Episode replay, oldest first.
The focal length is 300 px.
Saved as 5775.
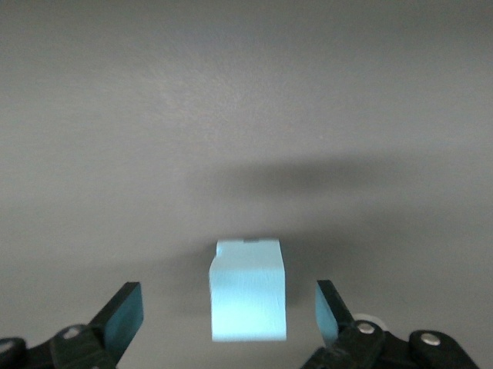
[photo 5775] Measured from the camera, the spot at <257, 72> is 256 mm away.
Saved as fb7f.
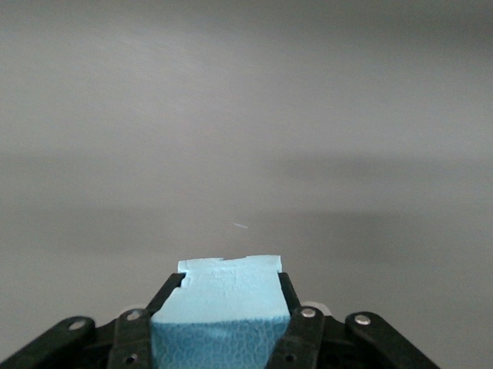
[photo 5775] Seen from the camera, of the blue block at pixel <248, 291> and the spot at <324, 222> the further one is the spot at <324, 222>.
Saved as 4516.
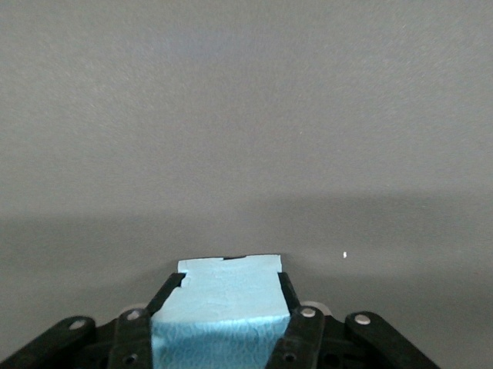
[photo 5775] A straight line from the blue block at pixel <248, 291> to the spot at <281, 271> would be 29 mm long.
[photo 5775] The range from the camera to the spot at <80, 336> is 103 mm.
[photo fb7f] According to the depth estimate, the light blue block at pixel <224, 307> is 120 mm from the camera.
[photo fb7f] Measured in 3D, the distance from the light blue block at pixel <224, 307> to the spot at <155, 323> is 26 mm.
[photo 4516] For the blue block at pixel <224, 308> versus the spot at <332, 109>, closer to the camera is the blue block at pixel <224, 308>.
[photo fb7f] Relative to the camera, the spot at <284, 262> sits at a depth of 425 mm.
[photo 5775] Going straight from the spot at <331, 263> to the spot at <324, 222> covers 42 mm.
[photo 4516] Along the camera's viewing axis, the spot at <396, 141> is 169 mm out.
